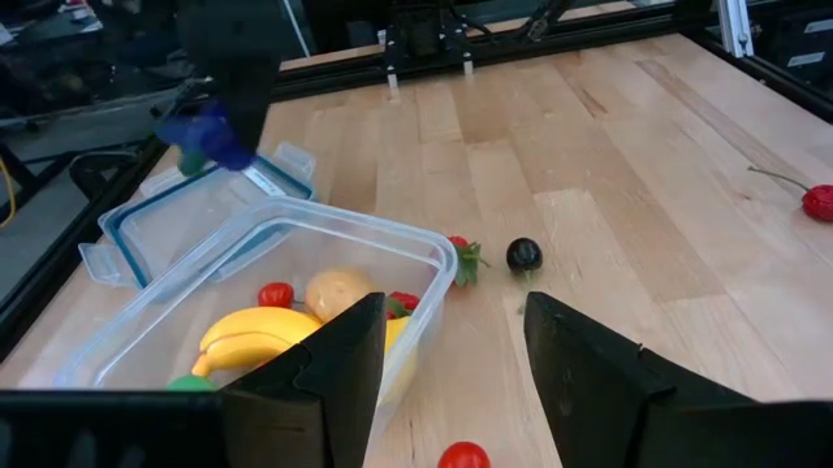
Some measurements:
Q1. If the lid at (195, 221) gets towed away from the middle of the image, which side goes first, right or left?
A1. left

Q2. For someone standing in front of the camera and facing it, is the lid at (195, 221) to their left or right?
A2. right

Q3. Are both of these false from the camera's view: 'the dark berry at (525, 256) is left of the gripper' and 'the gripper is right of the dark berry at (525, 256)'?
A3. yes

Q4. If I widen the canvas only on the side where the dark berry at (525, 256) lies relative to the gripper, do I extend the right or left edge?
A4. right

